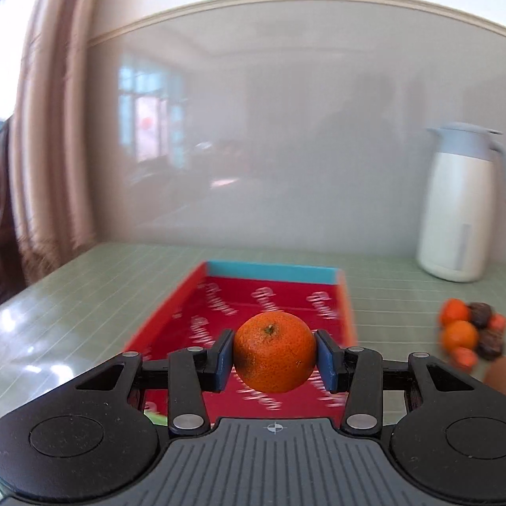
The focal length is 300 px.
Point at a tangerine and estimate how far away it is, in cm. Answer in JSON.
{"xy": [274, 346], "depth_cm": 11.5}
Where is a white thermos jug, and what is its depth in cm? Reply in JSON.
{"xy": [458, 214], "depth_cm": 40.0}
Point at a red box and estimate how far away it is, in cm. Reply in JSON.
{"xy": [221, 294], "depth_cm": 37.3}
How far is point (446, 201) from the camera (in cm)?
41.0
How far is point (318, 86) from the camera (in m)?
0.48
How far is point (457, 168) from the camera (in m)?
0.39
